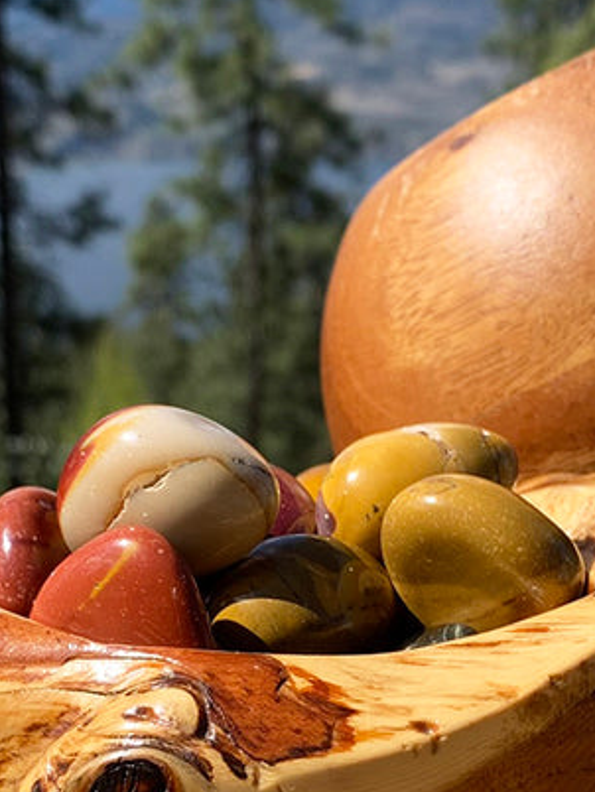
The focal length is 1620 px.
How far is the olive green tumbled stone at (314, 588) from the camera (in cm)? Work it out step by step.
Opposite edges: (206, 603), (398, 604)
Physical size ≈ 3.0 cm
Size in the image = sqrt((398 - 206)^2 + (604 - 603)^2) = 192 px
Depth = focal length * physical size / size in the image = 1620 * 3.0 / 192 = 25.3 cm
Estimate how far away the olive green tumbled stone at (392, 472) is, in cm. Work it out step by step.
Opposite edges: (333, 536), (507, 441)
Physical size ≈ 3.5 cm
Size in the image = sqrt((507 - 333)^2 + (536 - 441)^2) = 198 px
Depth = focal length * physical size / size in the image = 1620 * 3.5 / 198 = 28.6 cm
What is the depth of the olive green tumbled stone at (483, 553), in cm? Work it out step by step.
Opposite edges: (382, 555), (581, 555)
Physical size ≈ 3.1 cm
Size in the image = 581 - 382 = 199 px
Depth = focal length * physical size / size in the image = 1620 * 3.1 / 199 = 25.2 cm
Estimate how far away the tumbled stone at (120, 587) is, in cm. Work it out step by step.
Opposite edges: (29, 614), (208, 625)
Physical size ≈ 2.5 cm
Size in the image = sqrt((208 - 29)^2 + (625 - 614)^2) = 179 px
Depth = focal length * physical size / size in the image = 1620 * 2.5 / 179 = 22.6 cm
